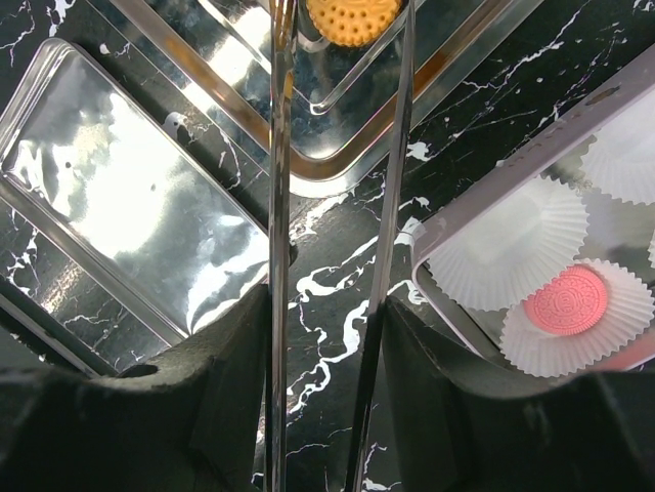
To keep a napkin apart from the paper cup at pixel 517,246, which side of the photo, right or left, should it be placed on?
Answer: left
Going by the picture, should the paper cup be shifted right or left to make it more off-centre?
Answer: right
Which way, right or left in the image, would the yellowish cookie at pixel 351,23 be shoved if the pink cookie at pixel 565,308 were pushed straight into it?
Answer: left
Which side of the pink cookie at pixel 565,308 would I tap, left or right as seen in the image, to move it closer to the yellowish cookie at pixel 351,23?
Answer: right
